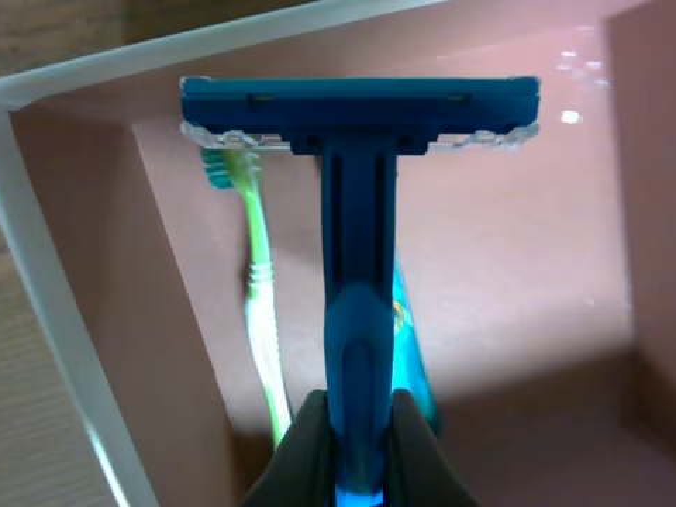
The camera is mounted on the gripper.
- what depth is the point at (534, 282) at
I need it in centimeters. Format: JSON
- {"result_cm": 19.6}
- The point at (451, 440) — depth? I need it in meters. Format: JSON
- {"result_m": 0.208}
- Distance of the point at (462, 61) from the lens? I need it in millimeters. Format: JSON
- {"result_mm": 172}
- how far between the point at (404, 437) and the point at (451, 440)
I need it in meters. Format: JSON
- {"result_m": 0.155}
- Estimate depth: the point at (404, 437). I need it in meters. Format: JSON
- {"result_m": 0.070}
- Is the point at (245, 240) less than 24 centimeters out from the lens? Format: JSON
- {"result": true}
